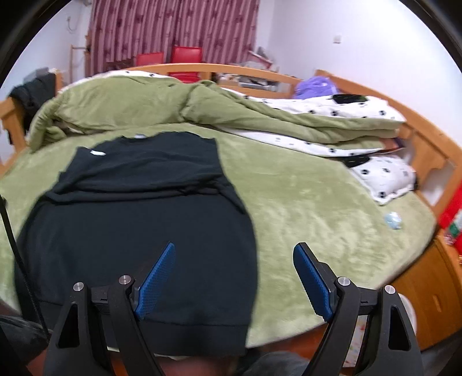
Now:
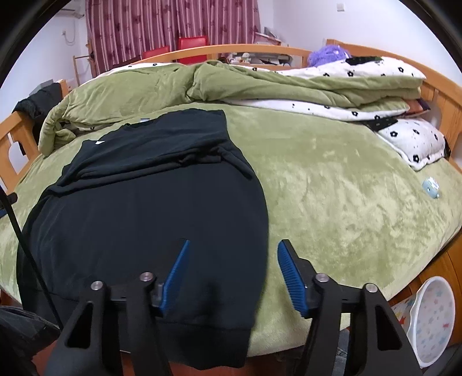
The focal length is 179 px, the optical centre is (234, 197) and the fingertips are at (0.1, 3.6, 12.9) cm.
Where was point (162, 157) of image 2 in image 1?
[165, 185]
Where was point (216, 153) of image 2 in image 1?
[213, 186]
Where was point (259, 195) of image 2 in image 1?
[249, 227]
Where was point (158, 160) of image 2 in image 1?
[161, 186]
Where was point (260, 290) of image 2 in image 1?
[253, 298]
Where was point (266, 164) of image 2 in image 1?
[253, 199]
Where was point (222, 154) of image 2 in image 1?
[219, 188]
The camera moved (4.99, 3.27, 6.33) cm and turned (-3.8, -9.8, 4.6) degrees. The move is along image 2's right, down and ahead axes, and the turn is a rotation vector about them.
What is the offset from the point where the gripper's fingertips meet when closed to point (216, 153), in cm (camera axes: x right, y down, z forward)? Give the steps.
Match in image 1: (213, 186)
Lens distortion: small
Without the rotation = (213, 186) rotated by (3.8, 9.8, -4.6) degrees = (242, 175)
Disparity in x = 242 - 216 = 26 px
Pixels from centre = 242 - 234 = 8 px
Depth = (focal length × move right - pixels from centre × move ahead) / disparity = (179 × 4.99 - 8 × 6.33) / 26 = (893.21 - 50.64) / 26 = 842.57 / 26 = 32.4 cm
Right of the camera ≈ -3.5 cm
Down from the camera ≈ -8.1 cm
From the fingertips = (right, down, depth) - fingertips = (-3.5, -8.1, 32.4) - (0.1, 3.6, 12.9) = (-3.6, -11.7, 19.5) cm
Between the fingers? no
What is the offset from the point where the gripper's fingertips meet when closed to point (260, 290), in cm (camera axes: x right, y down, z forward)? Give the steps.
Match in image 1: (253, 298)
Lens distortion: too large to triangulate
Depth by eye ≈ 15.0 cm
Right of the camera ≈ 2.4 cm
Down from the camera ≈ 8.7 cm
From the fingertips = (right, down, depth) - fingertips = (2.4, 8.7, 15.0) - (0.1, 3.6, 12.9) = (2.3, 5.1, 2.1) cm
Between the fingers? no
